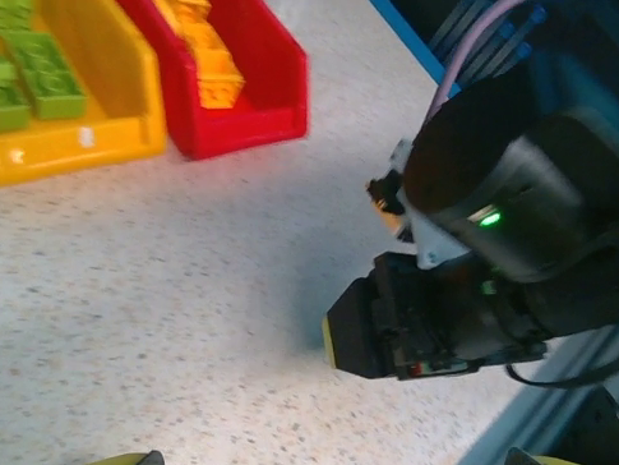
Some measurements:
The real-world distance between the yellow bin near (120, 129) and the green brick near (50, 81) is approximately 6.9 cm.
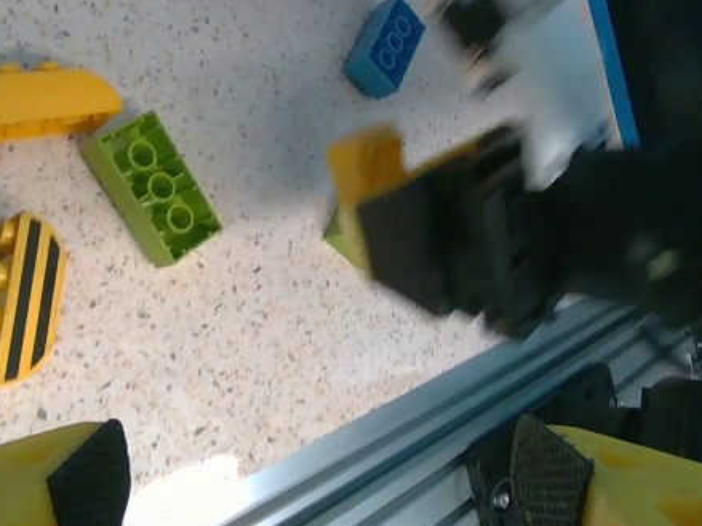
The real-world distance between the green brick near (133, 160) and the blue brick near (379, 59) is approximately 17.5 cm.
